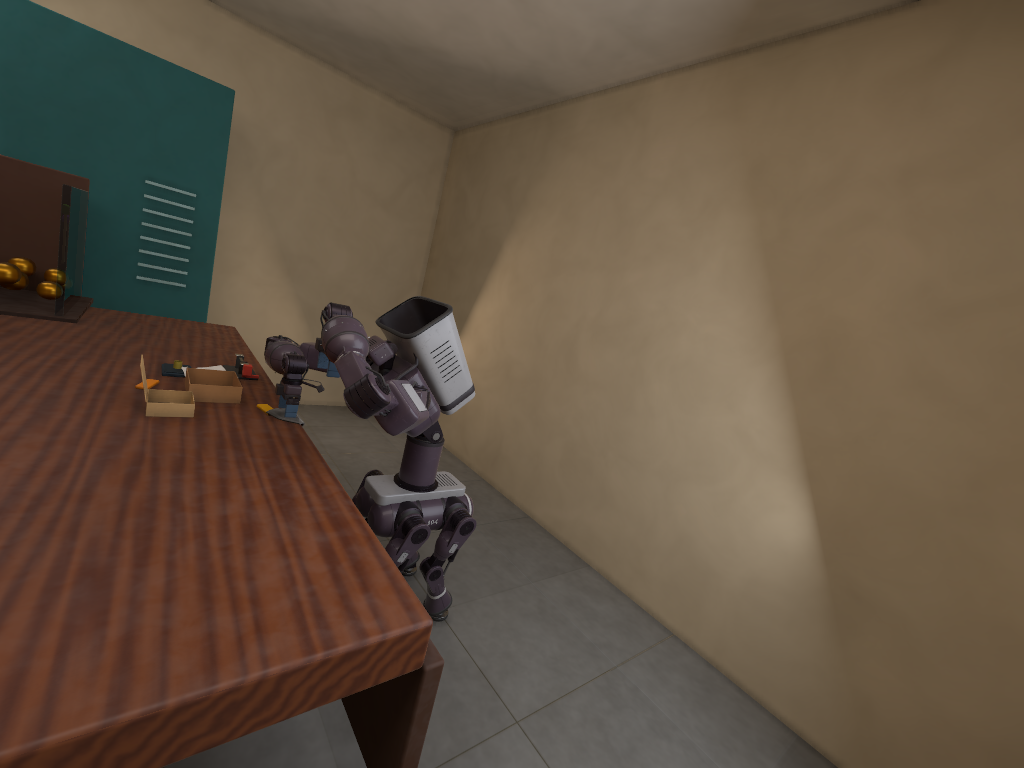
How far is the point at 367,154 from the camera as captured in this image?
158.70 inches

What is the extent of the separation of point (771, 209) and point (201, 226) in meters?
3.614

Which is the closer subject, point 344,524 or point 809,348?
point 344,524

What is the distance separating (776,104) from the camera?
6.935ft

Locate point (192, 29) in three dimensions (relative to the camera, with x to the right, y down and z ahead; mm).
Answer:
(-2279, -2529, 3110)

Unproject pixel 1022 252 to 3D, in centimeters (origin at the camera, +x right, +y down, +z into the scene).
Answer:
(173.1, -44.6, 147.8)

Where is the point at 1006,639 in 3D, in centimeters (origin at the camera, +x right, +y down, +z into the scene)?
(163.3, 84.4, 144.0)

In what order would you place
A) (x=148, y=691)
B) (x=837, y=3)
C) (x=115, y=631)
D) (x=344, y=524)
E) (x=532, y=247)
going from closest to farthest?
(x=148, y=691) < (x=115, y=631) < (x=344, y=524) < (x=837, y=3) < (x=532, y=247)

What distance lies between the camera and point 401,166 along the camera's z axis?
13.923 feet

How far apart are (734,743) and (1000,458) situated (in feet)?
4.698

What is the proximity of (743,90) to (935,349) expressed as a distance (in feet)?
5.121

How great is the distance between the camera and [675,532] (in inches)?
92.05

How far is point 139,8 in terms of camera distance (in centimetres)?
293.0

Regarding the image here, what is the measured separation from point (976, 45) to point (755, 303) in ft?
3.693

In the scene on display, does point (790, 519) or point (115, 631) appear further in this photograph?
point (790, 519)

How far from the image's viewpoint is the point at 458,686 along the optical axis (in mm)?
1677

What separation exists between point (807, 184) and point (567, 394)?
1.712 metres

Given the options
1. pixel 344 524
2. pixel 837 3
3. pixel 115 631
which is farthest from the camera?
pixel 837 3

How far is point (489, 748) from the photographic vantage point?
1.475m

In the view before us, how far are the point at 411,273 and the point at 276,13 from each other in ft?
7.204

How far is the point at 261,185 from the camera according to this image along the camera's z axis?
361.6cm

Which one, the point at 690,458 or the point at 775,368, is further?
the point at 690,458

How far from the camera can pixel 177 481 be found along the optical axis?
3.444 feet
